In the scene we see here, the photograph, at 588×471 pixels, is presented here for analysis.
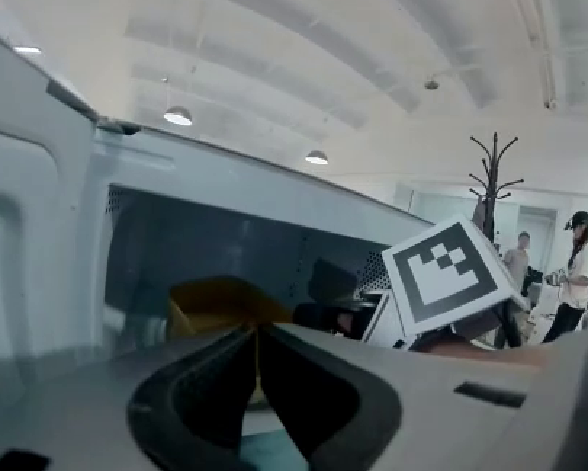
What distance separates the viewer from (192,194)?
11.1cm

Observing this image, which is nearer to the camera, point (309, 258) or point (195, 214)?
point (195, 214)

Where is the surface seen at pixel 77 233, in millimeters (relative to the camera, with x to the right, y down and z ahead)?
(-103, 1, 75)

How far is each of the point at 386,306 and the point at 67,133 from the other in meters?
0.19

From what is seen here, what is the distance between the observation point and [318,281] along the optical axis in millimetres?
380

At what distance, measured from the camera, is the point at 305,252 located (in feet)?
1.42

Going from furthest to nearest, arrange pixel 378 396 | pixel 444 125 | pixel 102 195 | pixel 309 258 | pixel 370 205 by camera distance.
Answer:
pixel 444 125 > pixel 309 258 > pixel 370 205 > pixel 102 195 > pixel 378 396

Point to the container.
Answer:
[214,300]

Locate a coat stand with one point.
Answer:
[494, 196]

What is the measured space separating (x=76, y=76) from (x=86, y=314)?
410.7 centimetres

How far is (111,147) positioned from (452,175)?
5142 mm

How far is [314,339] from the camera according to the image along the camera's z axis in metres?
0.09

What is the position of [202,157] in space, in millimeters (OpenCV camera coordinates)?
(-49, -42, 107)

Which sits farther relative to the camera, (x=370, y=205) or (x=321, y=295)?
(x=321, y=295)

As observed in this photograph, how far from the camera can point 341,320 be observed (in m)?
0.18

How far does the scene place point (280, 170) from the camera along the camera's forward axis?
0.428 ft

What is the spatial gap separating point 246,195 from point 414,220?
0.548 feet

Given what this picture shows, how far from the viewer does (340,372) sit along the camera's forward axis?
0.07 meters

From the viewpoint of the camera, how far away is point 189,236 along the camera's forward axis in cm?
34.9
